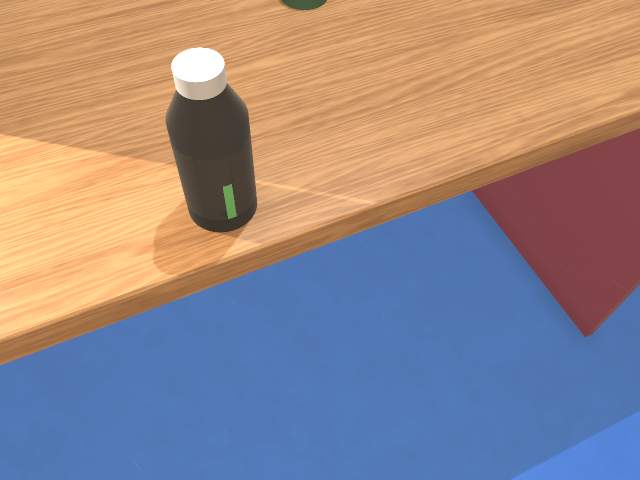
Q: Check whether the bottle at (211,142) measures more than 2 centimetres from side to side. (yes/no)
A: Yes.
